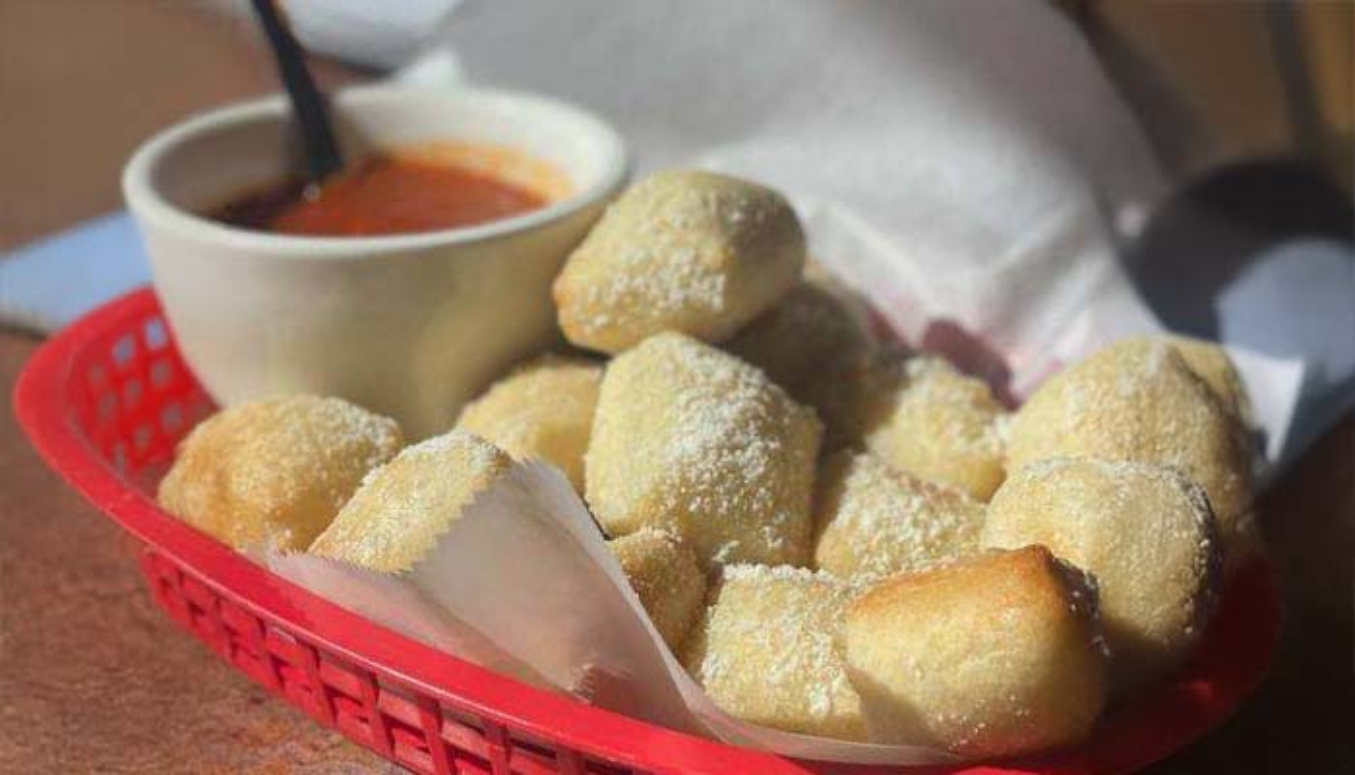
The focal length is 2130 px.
Prompt: Can the hand, opened 7 centimetres, get around the white ceramic bowl? Reply YES or NO.
Response: NO

Prompt: Can the hand, opened 2.6 centimetres, get around the golden fried dough at (980, 655)? Reply YES or NO.
Response: NO

Prompt: What's the physical length of the red marinara sauce? Don't use digits.
Response: seven centimetres

